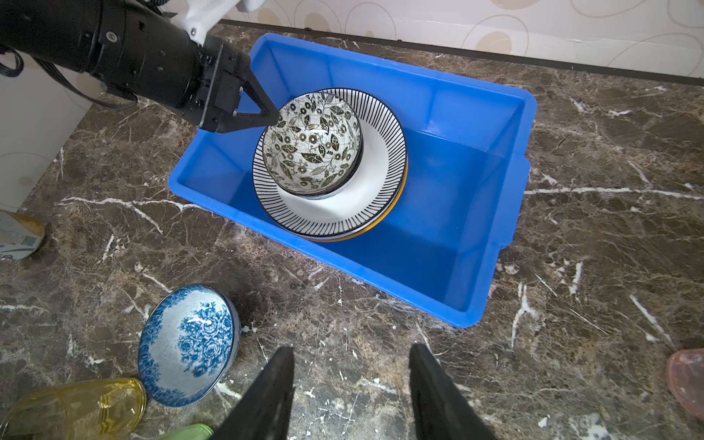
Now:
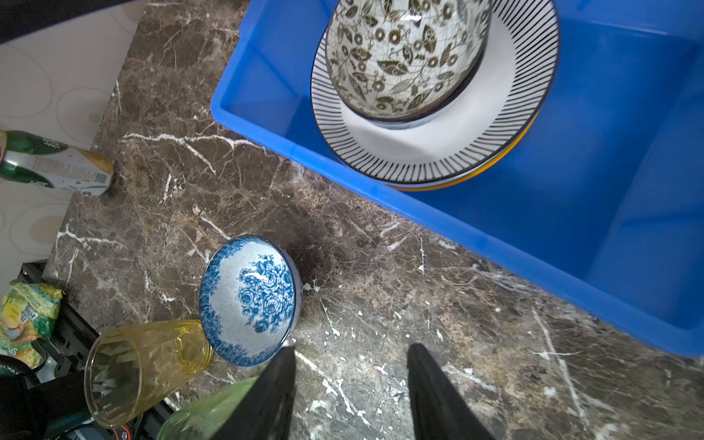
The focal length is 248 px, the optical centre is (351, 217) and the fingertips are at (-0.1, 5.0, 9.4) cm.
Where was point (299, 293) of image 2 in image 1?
[237, 334]
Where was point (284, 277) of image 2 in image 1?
[225, 321]
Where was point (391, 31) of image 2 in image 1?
[310, 135]
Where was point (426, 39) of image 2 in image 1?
[333, 142]
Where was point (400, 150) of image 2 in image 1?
[319, 213]
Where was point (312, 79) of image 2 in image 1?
[253, 161]
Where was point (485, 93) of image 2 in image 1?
[372, 177]
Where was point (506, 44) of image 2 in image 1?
[383, 148]
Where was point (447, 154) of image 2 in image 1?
[350, 215]
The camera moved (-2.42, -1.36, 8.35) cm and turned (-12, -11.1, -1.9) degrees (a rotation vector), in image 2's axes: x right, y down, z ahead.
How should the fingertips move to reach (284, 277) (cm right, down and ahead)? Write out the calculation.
Match in image 1: (225, 321)
Lens distortion: small, but non-square pixels can throw off triangulation
Depth ~ 28.1 cm
Right of the camera ~ -7.6 cm
Down from the camera ~ 6.4 cm
Offset = (right, down, depth) - fingertips = (-7.6, 6.4, 28.1) - (-0.1, 5.0, 9.4) = (-7.5, 1.4, 18.7) cm
Would closing now pinch that exact spot? no
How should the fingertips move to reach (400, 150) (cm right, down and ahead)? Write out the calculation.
Match in image 1: (319, 213)
Lens distortion: small
Corrected for the turn = (319, 213) rotated by (12, 11.1, 1.9) degrees = (368, 160)
Shift in x = 368 - 400 = -32 px
Pixels from centre = 368 - 351 = 17 px
Depth = (focal length * move right - pixels from centre * move ahead) / shift = (248 * (-2.42) - 17 * 8.35) / (-32) = (-600.16 - 141.95) / (-32) = -742.11 / (-32) = 23.2 cm
Right of the camera ~ 4.6 cm
Down from the camera ~ -5.9 cm
Offset = (right, down, depth) - fingertips = (4.6, -5.9, 23.2) - (-0.1, 5.0, 9.4) = (4.7, -10.9, 13.8) cm
Would closing now pinch that exact spot? no
